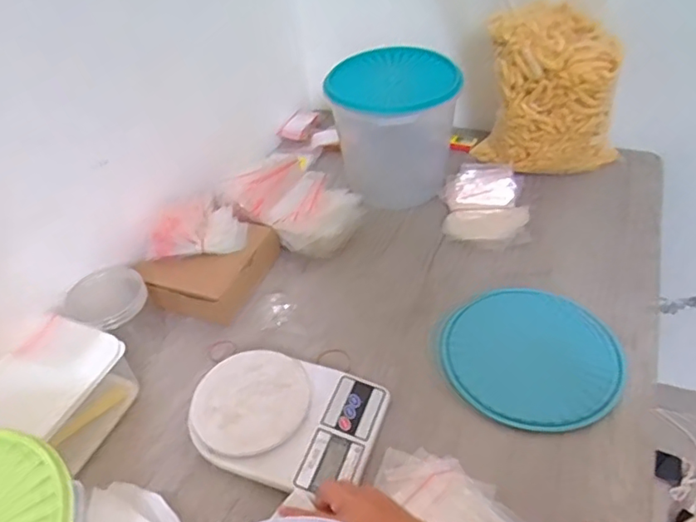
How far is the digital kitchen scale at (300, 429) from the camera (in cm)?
62.2
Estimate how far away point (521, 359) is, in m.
0.657
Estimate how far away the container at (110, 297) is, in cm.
69.2
